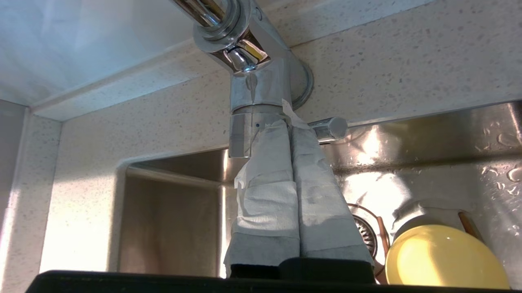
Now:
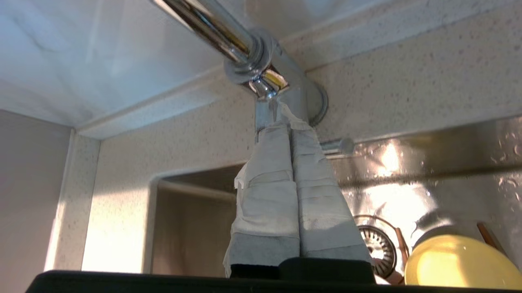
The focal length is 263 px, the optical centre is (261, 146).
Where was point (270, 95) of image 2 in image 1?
[247, 69]
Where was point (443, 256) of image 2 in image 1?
[425, 247]
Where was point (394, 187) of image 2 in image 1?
[377, 175]
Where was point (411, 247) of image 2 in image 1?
[392, 236]
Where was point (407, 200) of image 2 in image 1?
[389, 188]
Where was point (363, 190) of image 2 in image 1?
[346, 178]
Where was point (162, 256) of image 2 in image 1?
[135, 247]
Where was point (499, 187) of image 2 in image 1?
[481, 176]
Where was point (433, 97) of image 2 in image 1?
[428, 78]
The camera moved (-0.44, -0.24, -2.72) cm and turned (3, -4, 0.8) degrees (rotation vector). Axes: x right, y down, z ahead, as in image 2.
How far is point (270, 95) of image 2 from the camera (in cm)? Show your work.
In image 1: (247, 69)
Lens distortion: small
With the camera's turn undone = (247, 69) rotated by (-3, 4, -0.8) degrees = (264, 84)
Disparity in y = 84 - 95 = -11 px
Pixels from centre = 84 - 146 = -62 px
Depth = (focal length · move down - pixels from centre · move ahead) / disparity = (263 · (-0.24) - (-62) · (-2.72)) / (-11) = (-63.12 - 168.64) / (-11) = -231.76 / (-11) = 21.1 cm
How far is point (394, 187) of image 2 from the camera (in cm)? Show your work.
In image 1: (377, 175)
Lens distortion: small
With the camera's turn undone = (377, 175) rotated by (-3, 4, -0.8) degrees = (401, 188)
Disparity in x = 401 - 394 = 7 px, too small to triangulate
Depth ≈ 40.0 cm
